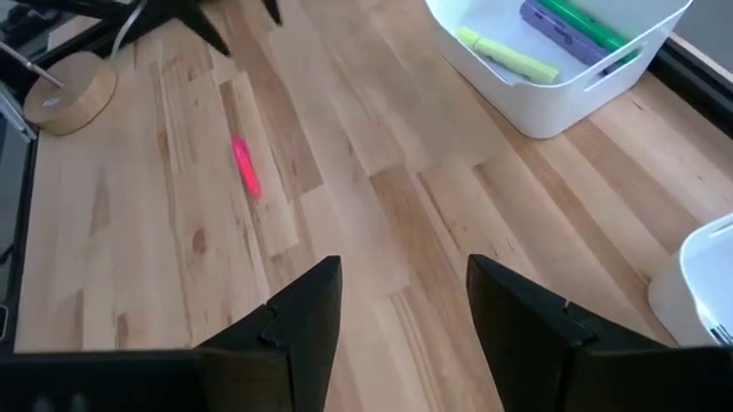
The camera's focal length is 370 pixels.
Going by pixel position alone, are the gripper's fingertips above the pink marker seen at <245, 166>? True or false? false
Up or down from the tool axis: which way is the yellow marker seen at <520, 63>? up
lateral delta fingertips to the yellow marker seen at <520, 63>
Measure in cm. 13.2 cm to the right
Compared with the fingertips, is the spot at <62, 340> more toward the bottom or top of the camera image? bottom
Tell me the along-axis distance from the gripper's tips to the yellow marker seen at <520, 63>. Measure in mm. approx. 290 mm
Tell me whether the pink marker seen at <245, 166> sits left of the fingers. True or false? true
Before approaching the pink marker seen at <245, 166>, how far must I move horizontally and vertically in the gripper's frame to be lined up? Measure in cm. 15.7 cm to the left, then 5.1 cm down
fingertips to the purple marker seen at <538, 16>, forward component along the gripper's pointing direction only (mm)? approx. 321 mm
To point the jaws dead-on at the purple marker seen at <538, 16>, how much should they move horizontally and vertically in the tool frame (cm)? 15.7 cm to the right, then 10.4 cm up
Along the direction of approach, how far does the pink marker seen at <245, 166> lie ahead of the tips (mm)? approx. 313 mm
